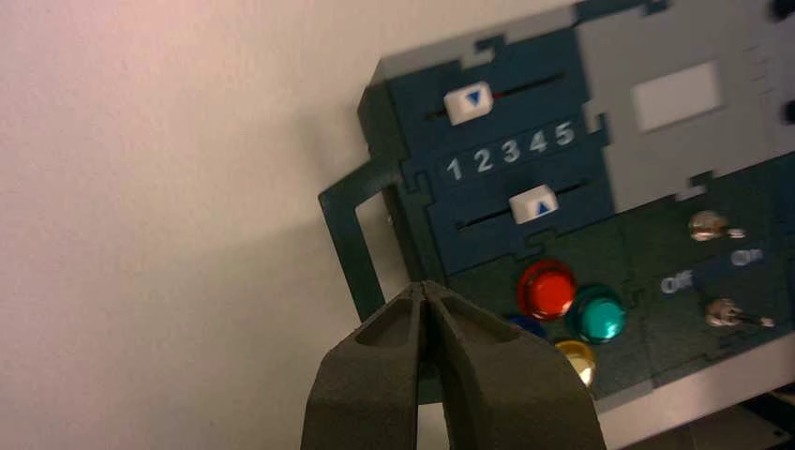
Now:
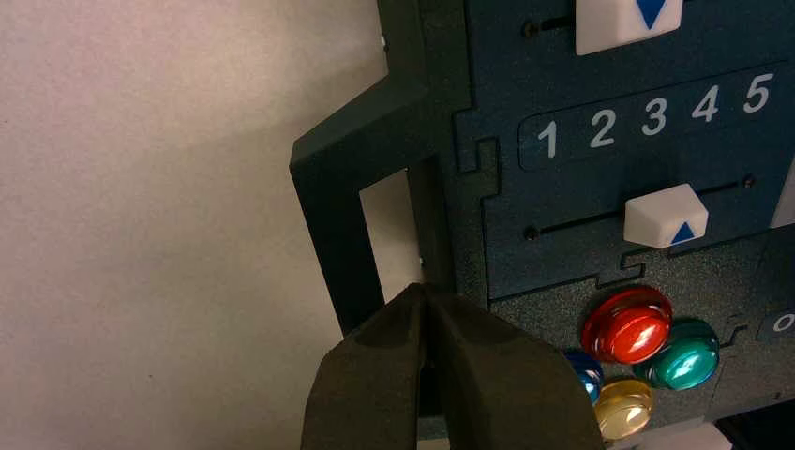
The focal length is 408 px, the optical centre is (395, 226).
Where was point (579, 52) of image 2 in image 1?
[453, 124]
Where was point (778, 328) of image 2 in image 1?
[667, 290]
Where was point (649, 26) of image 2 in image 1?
[476, 105]
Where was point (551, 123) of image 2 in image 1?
[453, 160]
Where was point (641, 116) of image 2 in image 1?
[501, 152]
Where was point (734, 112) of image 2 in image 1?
[555, 145]
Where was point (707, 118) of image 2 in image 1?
[539, 150]
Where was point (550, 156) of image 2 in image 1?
[457, 178]
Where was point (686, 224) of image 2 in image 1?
[541, 202]
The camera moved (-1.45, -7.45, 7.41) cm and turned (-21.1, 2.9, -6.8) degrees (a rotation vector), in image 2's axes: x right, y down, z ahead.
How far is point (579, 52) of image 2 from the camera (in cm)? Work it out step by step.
Same point in image 1: (453, 124)
Lens distortion: small
Corrected for the turn = (453, 124) rotated by (21.1, -2.9, 6.8) degrees = (464, -51)
Disparity in x = 464 - 579 = -115 px
Pixels from centre = 464 - 395 = 69 px
Depth = (focal length * move right - pixels from centre * move ahead) / disparity = (408 * (-1.45) - 69 * 7.41) / (-115) = (-591.6 - 511.29) / (-115) = -1102.89 / (-115) = 9.6 cm
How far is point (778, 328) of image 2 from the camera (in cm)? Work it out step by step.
Same point in image 1: (667, 290)
Lens distortion: small
Corrected for the turn = (667, 290) rotated by (21.1, -2.9, 6.8) degrees = (637, 169)
Disparity in y = 169 - 328 = -159 px
Pixels from centre = 169 - 226 = -57 px
Depth = (focal length * move down - pixels from centre * move ahead) / disparity = (408 * (-7.45) - (-57) * 7.41) / (-159) = (-3039.6 - (-422.37)) / (-159) = -2617.23 / (-159) = 16.5 cm
